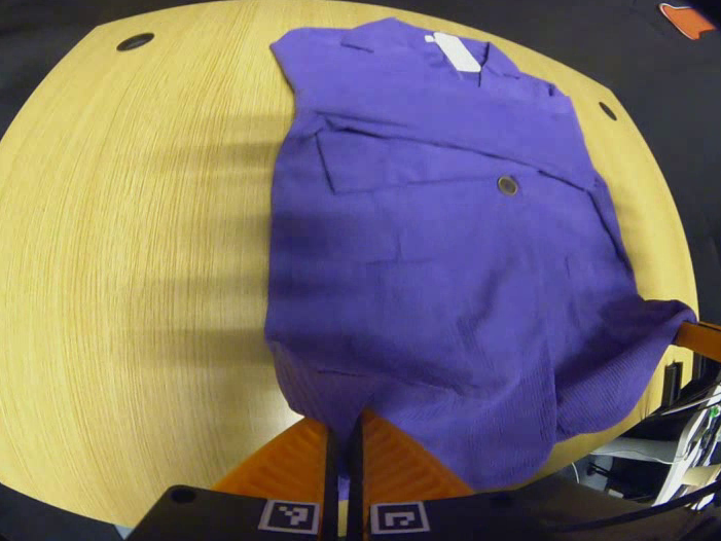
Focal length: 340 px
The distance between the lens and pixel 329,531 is 5.8 centimeters.
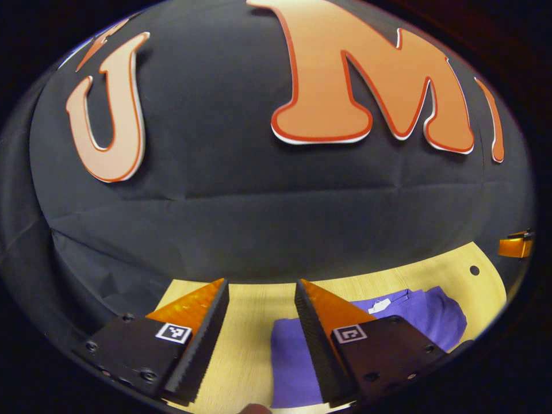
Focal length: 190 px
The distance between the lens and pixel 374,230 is 30.0 centimeters.
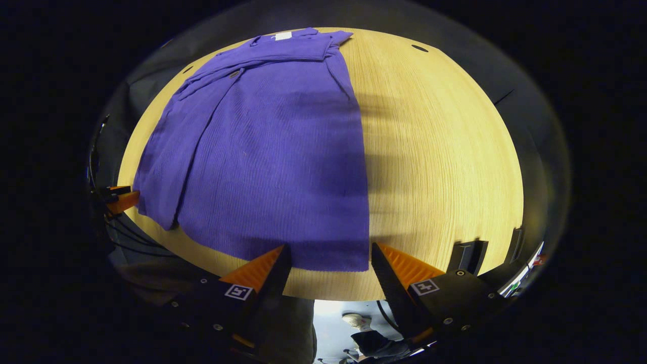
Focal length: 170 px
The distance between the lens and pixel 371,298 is 12.5 centimeters.
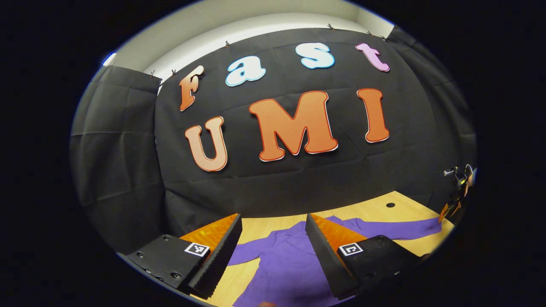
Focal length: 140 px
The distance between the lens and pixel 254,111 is 63.3 centimeters.
